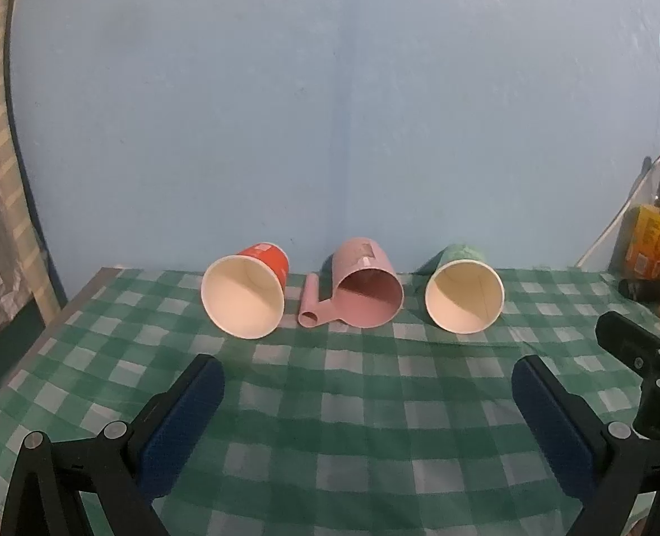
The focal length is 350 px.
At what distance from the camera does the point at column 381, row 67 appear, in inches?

14.2

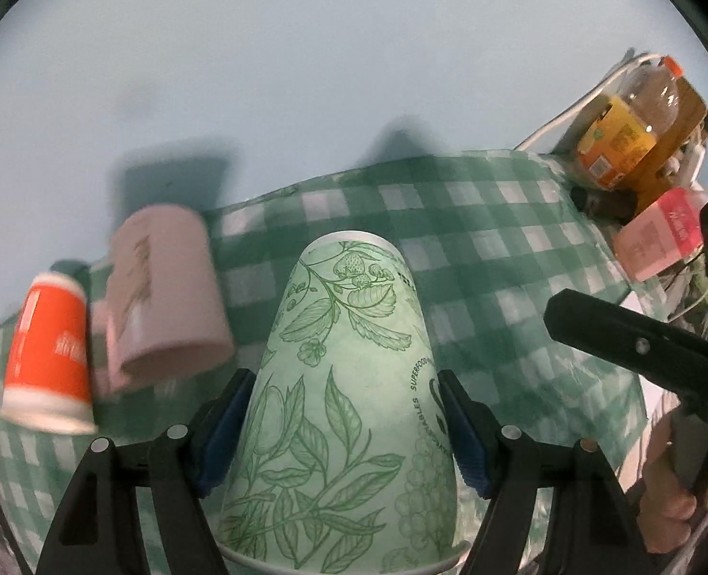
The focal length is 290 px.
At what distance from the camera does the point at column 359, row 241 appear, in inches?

4.9

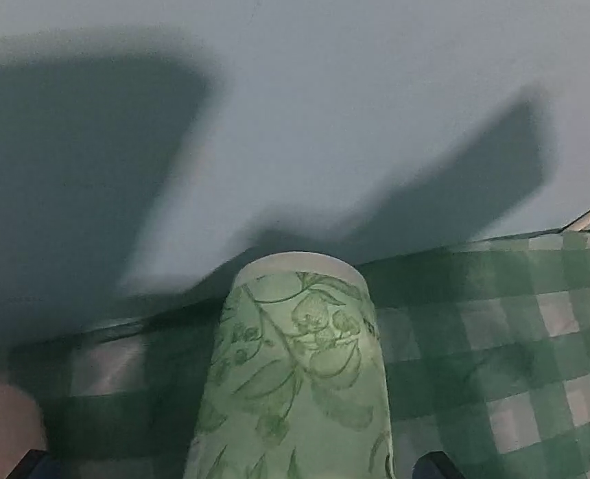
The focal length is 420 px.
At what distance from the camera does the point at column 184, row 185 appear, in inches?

5.1

